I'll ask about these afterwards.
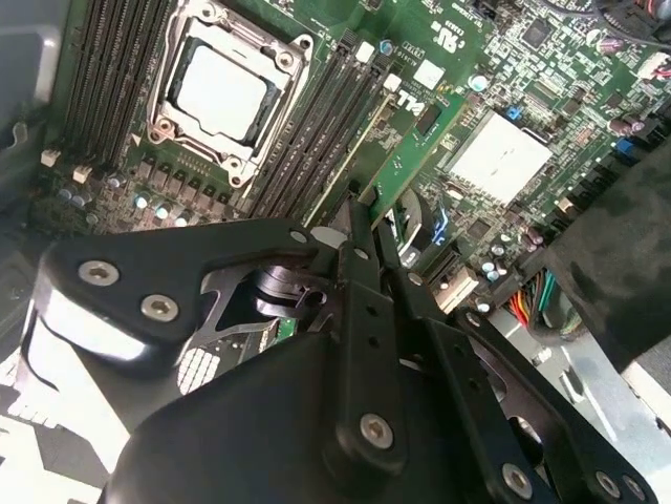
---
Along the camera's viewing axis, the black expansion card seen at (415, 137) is 16 centimeters out.
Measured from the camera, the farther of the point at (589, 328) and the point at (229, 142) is the point at (229, 142).
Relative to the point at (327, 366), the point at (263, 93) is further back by 15 centimeters.
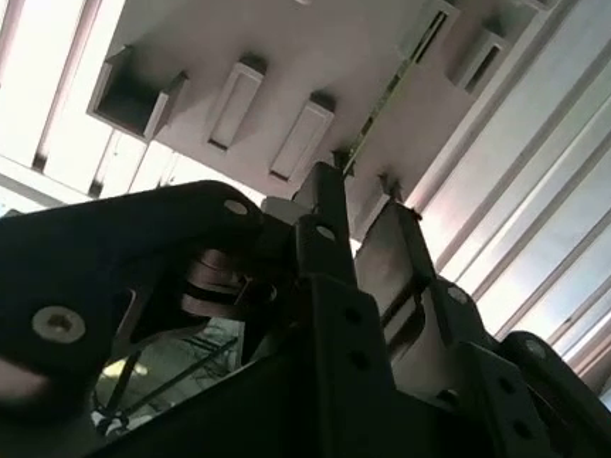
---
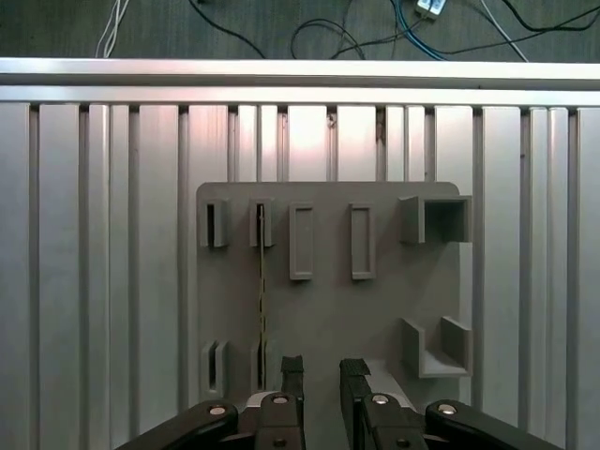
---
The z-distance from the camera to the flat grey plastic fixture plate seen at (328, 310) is 29 centimeters.
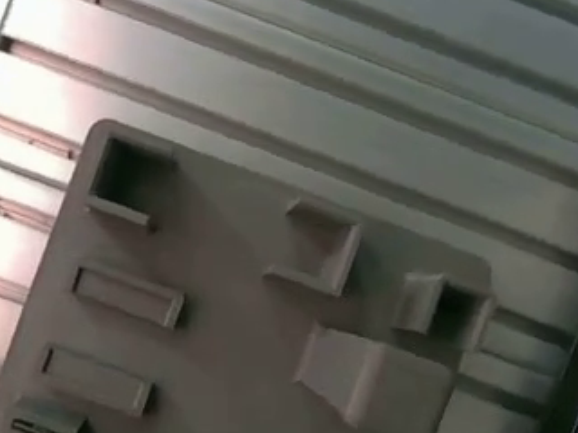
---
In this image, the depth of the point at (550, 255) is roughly 39 centimeters.
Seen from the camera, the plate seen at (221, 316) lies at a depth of 36 centimeters.
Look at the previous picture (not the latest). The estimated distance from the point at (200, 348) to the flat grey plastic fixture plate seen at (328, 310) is 10 centimeters.
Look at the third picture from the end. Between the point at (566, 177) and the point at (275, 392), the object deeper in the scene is the point at (566, 177).
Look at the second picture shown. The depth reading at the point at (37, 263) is 8 centimeters.
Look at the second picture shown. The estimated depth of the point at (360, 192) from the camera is 37 centimeters.
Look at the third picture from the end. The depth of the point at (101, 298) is 8 centimeters.
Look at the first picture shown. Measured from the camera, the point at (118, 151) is 26 centimeters away.
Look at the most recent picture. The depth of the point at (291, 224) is 37 centimeters.
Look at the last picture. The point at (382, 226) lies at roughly 37 centimeters from the camera.
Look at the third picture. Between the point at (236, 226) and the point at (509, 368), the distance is 25 centimeters.
